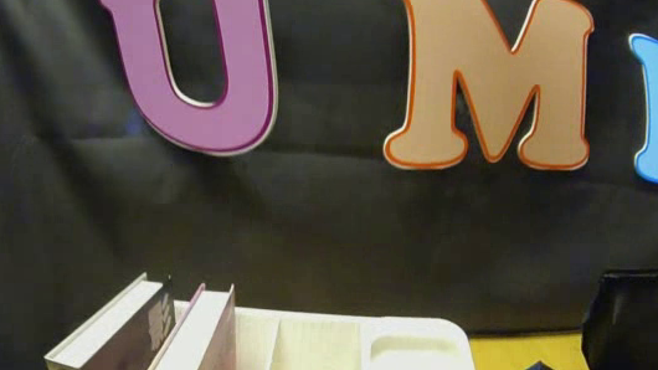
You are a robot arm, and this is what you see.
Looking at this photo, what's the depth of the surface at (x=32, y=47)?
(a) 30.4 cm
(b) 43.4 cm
(b)
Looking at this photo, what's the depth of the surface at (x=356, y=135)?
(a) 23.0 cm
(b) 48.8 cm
(b)
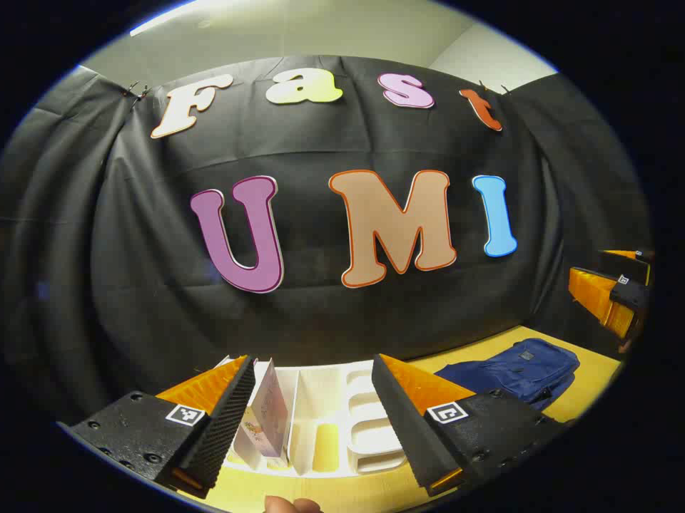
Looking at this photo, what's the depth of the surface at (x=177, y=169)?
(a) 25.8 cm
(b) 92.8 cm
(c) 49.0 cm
(c)
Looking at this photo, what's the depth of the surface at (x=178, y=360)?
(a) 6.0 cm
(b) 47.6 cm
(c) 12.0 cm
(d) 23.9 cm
(b)
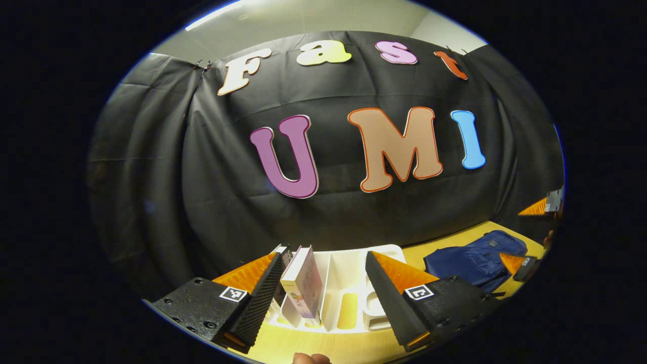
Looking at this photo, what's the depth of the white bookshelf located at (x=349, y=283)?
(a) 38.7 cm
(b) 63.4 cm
(a)
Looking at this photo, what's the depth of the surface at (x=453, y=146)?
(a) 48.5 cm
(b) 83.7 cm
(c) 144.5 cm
(a)
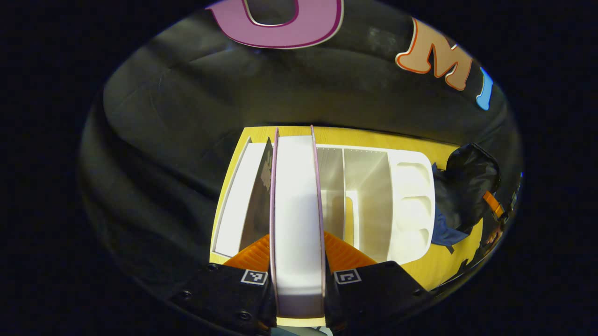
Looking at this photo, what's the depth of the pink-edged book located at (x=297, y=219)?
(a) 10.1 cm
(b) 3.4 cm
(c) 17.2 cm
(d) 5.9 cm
(a)
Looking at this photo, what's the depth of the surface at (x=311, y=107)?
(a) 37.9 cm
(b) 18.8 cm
(a)
